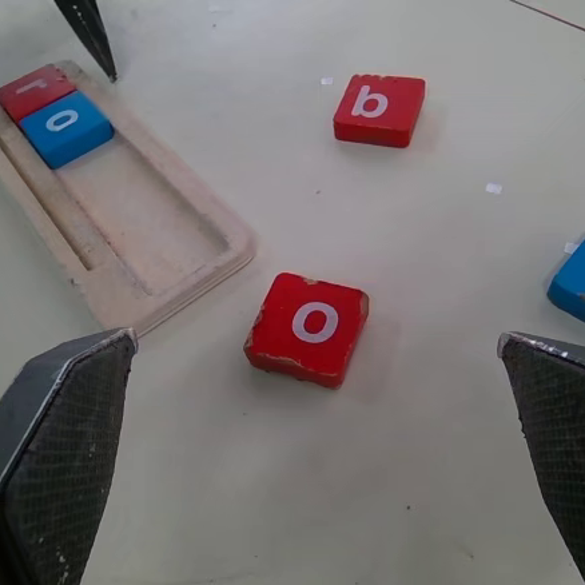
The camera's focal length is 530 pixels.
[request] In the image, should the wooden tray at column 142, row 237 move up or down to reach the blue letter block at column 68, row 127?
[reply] up
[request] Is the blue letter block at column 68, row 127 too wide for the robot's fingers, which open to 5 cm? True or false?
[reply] false
